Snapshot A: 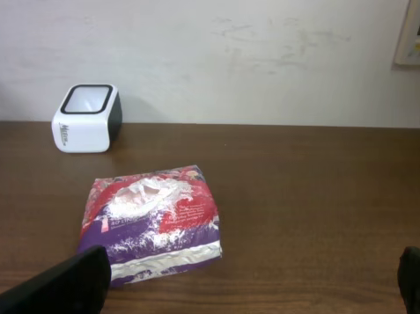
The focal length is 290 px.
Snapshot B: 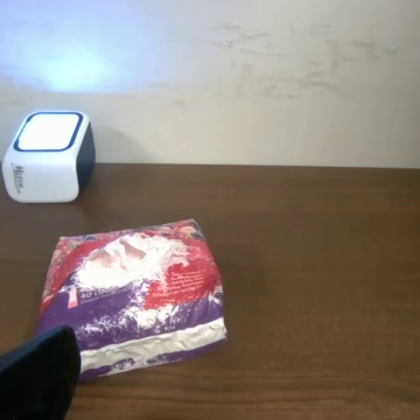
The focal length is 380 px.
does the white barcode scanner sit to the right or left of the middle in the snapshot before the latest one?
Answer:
left
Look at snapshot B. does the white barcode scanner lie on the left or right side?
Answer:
left
